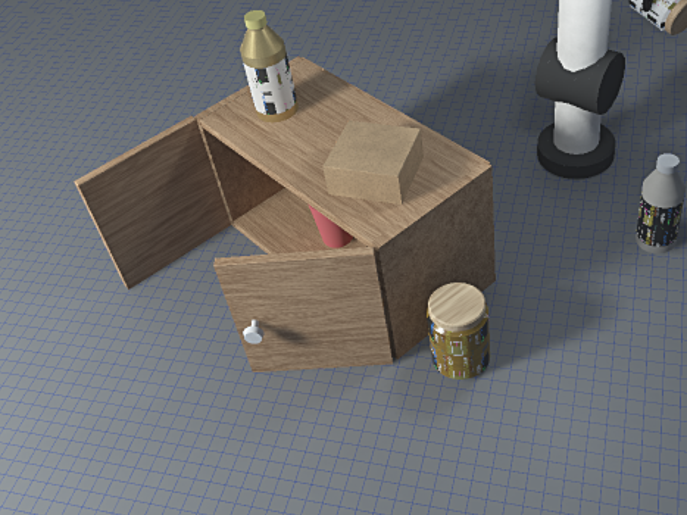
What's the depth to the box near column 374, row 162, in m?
1.12 m
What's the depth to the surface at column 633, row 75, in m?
1.63 m
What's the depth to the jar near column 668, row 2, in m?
1.54 m
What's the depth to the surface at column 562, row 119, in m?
1.41 m
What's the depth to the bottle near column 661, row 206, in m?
1.24 m
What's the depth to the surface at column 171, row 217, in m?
1.40 m
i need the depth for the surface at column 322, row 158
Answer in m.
1.22 m
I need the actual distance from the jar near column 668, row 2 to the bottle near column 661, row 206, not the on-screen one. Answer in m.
0.50 m
